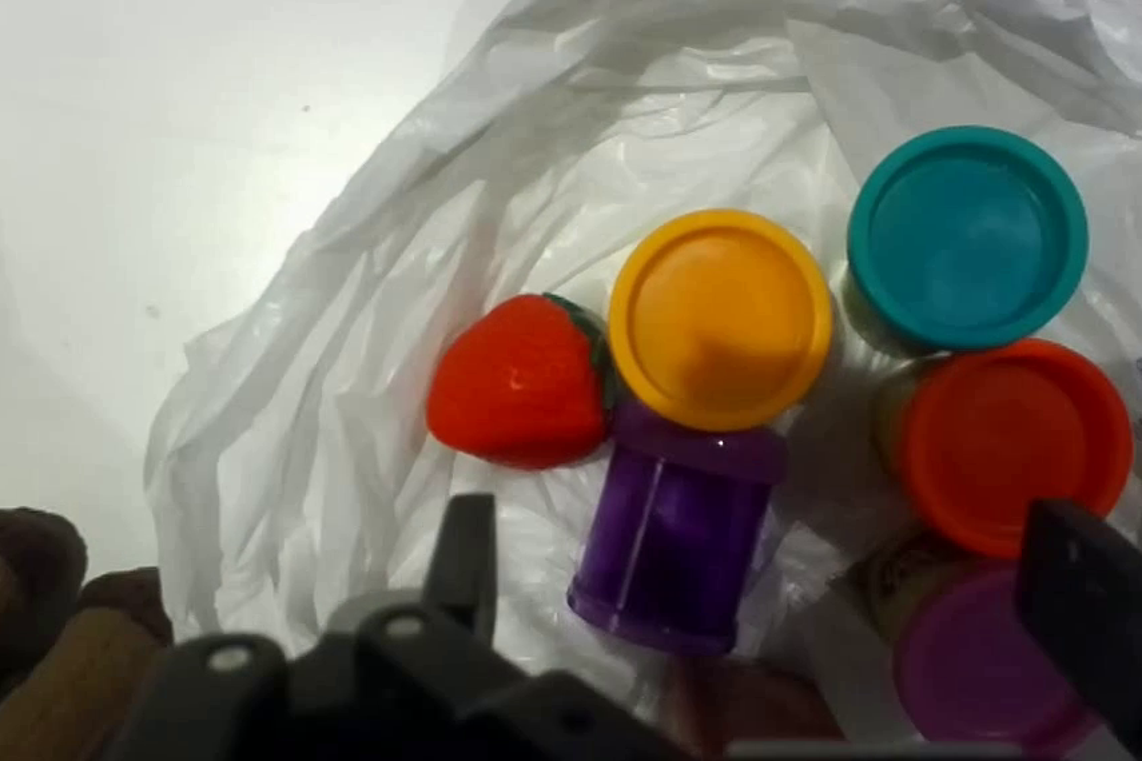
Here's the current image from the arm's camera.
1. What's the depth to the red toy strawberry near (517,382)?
24.1cm.
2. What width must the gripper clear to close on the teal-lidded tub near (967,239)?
5.3cm.
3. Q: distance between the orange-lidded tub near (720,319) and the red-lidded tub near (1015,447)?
7.6cm.
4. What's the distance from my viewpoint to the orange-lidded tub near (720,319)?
22.7cm.
